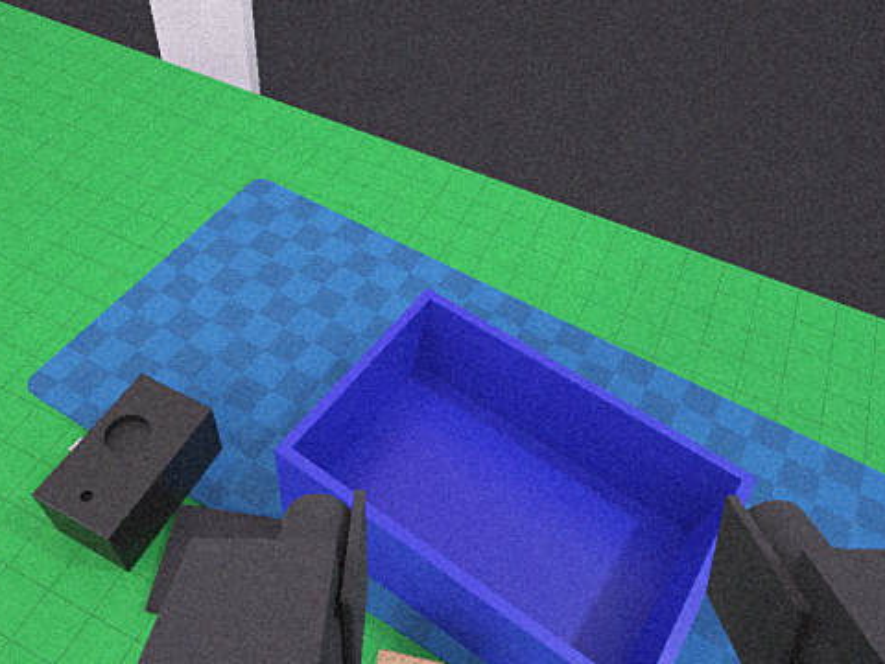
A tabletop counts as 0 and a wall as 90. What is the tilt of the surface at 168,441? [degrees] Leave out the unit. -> 1
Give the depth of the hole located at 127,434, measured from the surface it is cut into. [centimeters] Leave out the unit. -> 0.7
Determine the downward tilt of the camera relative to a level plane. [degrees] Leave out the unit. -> 52
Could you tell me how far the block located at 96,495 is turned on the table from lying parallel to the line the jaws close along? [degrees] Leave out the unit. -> 64
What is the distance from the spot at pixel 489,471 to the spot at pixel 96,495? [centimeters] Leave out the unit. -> 23.6
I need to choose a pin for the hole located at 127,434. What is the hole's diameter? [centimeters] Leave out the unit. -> 2.6
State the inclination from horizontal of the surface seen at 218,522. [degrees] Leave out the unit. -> 0
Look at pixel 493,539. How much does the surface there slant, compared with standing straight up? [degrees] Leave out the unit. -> 90
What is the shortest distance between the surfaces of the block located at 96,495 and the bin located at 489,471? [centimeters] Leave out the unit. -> 5.6
